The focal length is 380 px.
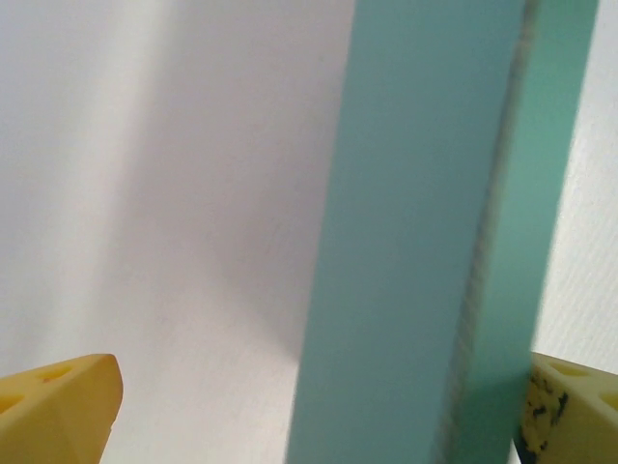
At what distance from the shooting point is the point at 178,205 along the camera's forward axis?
0.180 meters

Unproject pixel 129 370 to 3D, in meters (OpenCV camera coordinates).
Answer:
(-0.088, 0.070, 0.189)

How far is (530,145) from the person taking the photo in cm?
7.3

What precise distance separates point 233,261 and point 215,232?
0.016 metres

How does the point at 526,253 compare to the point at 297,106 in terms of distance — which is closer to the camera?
the point at 526,253

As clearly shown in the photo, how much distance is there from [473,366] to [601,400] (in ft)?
0.069

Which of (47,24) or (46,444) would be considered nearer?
(46,444)

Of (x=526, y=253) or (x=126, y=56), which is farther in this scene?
(x=126, y=56)

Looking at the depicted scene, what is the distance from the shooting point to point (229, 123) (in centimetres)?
17.6

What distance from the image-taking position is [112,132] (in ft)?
0.578

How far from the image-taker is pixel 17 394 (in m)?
0.073

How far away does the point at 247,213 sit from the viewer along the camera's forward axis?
181 millimetres

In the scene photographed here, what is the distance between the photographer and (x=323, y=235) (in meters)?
0.182

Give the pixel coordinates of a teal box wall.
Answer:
(424, 242)

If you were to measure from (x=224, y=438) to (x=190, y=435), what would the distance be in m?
0.017

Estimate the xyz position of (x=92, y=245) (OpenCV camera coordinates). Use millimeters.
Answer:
(-103, 6, 182)

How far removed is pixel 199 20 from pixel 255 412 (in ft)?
0.625

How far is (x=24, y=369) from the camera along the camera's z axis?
18.8 centimetres
